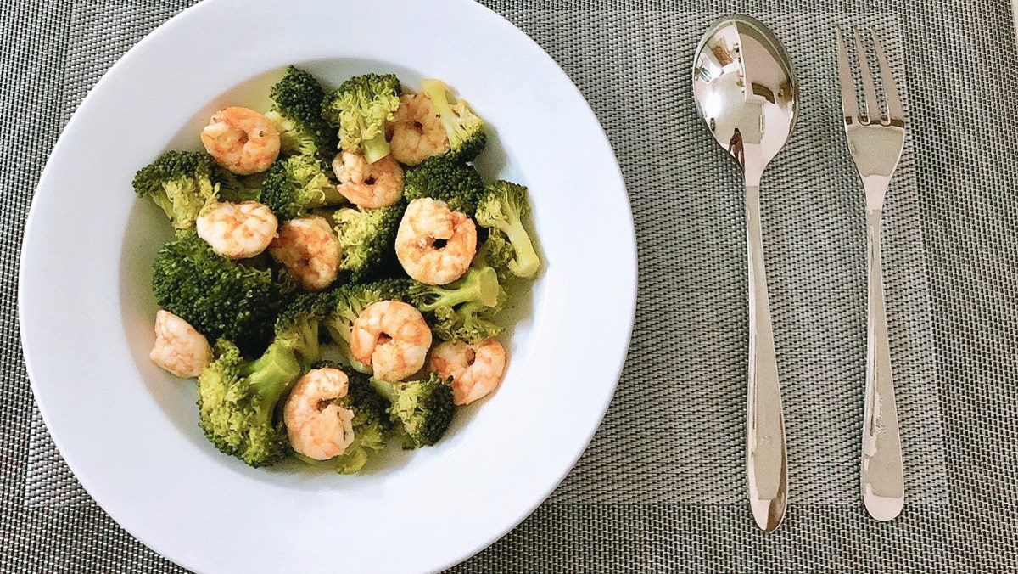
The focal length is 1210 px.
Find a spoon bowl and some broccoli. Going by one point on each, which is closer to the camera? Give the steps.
Spoon bowl: at (746, 91), depth ~ 48.6 cm
Broccoli: at (215, 293), depth ~ 42.9 cm
Comparison: 42.9 < 48.6
Closer: broccoli
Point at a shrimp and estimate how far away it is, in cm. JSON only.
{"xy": [319, 415], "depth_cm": 42.5}
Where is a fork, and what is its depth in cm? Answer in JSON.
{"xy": [875, 176], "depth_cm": 49.0}
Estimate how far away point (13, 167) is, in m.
0.479
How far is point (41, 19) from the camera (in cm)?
49.0
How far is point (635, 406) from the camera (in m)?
0.475
